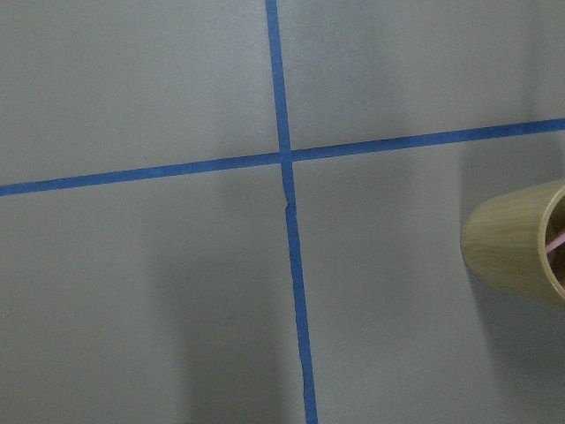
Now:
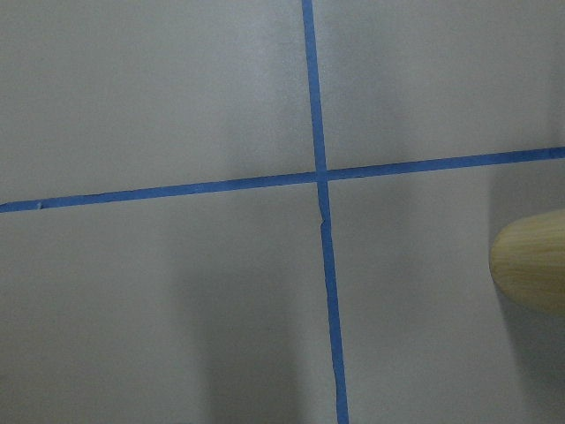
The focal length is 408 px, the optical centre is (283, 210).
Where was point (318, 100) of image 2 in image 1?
[281, 75]
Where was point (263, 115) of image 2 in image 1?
[223, 92]
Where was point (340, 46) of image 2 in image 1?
[303, 17]
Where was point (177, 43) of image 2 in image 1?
[130, 16]
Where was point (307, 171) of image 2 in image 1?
[271, 152]
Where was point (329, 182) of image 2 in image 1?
[294, 163]
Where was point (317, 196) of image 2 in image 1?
[281, 178]
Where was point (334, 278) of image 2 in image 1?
[300, 264]
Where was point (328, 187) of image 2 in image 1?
[293, 168]
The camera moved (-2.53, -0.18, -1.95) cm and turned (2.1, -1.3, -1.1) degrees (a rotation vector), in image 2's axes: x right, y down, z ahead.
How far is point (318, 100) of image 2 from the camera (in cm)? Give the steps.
Same point in image 1: (281, 75)
Lens distortion: small
With the camera's turn undone = (281, 75) rotated by (-2.1, 1.3, 1.1) degrees = (293, 91)
Disparity in x = 293 - 318 = -25 px
Pixels from centre = 293 - 283 = 10 px
Depth = (focal length * move right - pixels from centre * move ahead) / disparity = (408 * (-2.53) - 10 * (-1.95)) / (-25) = (-1032.24 - (-19.5)) / (-25) = -1012.74 / (-25) = 40.5 cm
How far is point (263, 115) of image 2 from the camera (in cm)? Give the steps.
Same point in image 1: (223, 92)
Lens distortion: small
With the camera's turn undone = (223, 92) rotated by (-2.1, 1.3, 1.1) degrees = (235, 107)
Disparity in x = 235 - 263 = -28 px
Pixels from centre = 235 - 283 = -48 px
Depth = (focal length * move right - pixels from centre * move ahead) / disparity = (408 * (-2.53) - (-48) * (-1.95)) / (-28) = (-1032.24 - 93.6) / (-28) = -1125.84 / (-28) = 40.2 cm
